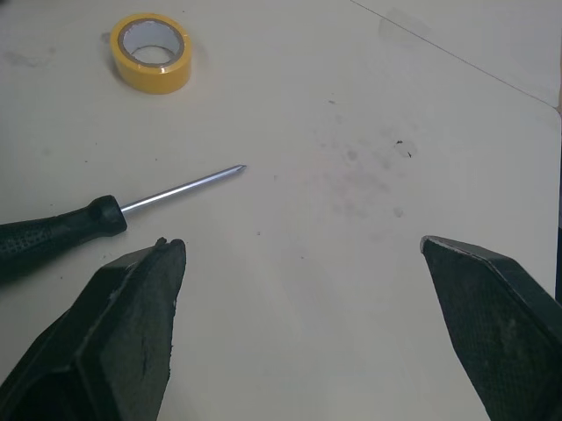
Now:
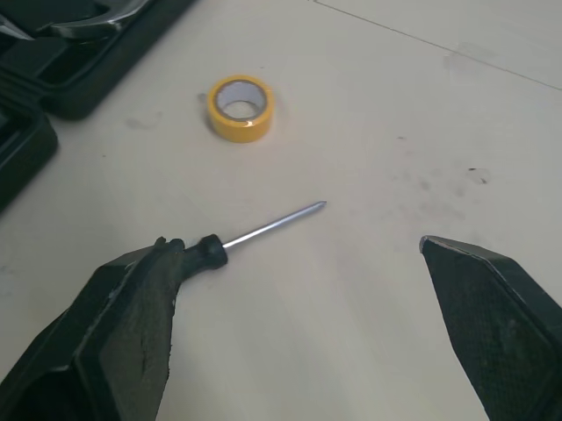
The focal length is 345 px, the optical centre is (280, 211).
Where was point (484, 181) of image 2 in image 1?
[410, 155]
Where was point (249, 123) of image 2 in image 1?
[162, 70]
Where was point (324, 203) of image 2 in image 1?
[243, 168]
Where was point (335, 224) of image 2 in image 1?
[253, 190]
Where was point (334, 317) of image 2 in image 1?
[244, 290]
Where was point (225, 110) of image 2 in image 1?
[133, 53]
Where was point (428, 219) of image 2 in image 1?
[352, 190]
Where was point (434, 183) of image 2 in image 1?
[361, 153]
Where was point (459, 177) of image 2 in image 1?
[387, 149]
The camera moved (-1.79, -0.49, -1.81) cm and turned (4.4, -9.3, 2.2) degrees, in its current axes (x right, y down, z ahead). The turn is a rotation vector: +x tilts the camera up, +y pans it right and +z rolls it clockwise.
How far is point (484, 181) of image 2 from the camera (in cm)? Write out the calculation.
Same point in image 1: (410, 155)
Lens distortion: small
With the camera's turn undone = (410, 155) rotated by (-4.4, 9.3, -2.2) degrees = (475, 172)
Parallax in x = 475 − 484 = -9 px, too small to triangulate
Depth by eye ≈ 24.8 cm
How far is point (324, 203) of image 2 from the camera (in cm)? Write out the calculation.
Same point in image 1: (243, 168)
Lens distortion: small
With the camera's turn undone = (243, 168) rotated by (-4.4, 9.3, -2.2) degrees = (298, 195)
Parallax in x = 298 − 324 = -26 px
Pixels from centre = 298 − 280 = 18 px
Depth = (focal length × move right − pixels from centre × move ahead) / parallax = (345 × (-1.79) − 18 × (-1.81)) / (-26) = (-617.55 − (-32.58)) / (-26) = -584.97 / (-26) = 22.5 cm
